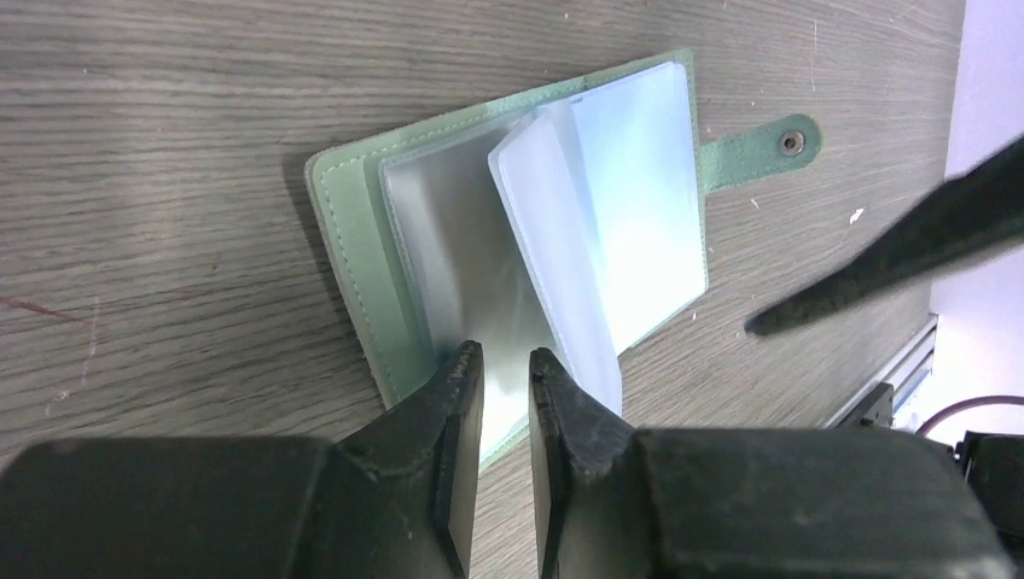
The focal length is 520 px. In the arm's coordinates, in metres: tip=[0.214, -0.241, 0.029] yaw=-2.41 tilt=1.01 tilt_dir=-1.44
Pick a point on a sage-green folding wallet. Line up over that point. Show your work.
Sage-green folding wallet: at (449, 238)
Going straight down, the gripper lands at: (468, 346)
Error right in the picture ≈ -0.014 m
Error up in the picture ≈ 0.033 m
Picture right, in the arm's axes = (cos(yaw), sin(yaw)) = (cos(-2.41), sin(-2.41)) = (-0.744, -0.668)
Picture up, in the arm's axes = (-sin(yaw), cos(yaw)) = (0.668, -0.744)
Move = error right × picture right + error up × picture up = -0.014 × (-0.744, -0.668) + 0.033 × (0.668, -0.744) = (0.032, -0.015) m
Target = tip + move = (0.214, -0.241) + (0.032, -0.015) = (0.246, -0.256) m
Distance to move = √(0.032² + (-0.015)²) = 0.035 m
Lined up before the move (within 0.02 m)? 0.035 ≥ 0.02, so no
